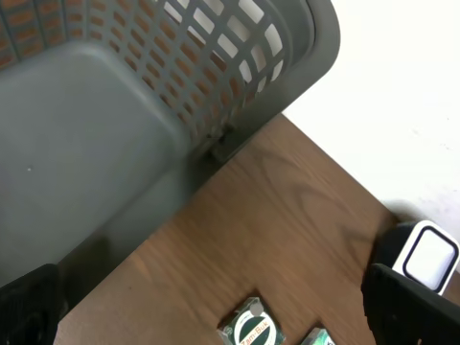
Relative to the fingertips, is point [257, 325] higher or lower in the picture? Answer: lower
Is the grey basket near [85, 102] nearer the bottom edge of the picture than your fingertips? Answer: no
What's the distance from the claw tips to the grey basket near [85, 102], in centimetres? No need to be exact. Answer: 36 cm
